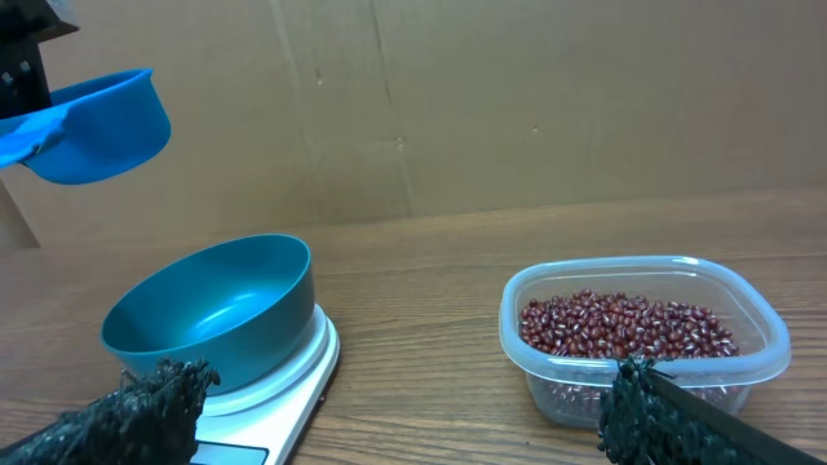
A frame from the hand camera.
**To keep the teal bowl near (220, 310) in view, which half of the photo should you cover, the left or right?**
right

**In an upside-down mirrored copy of this picture, flipped only top to bottom, which half holds the teal bowl near (220, 310): right or left?**
left

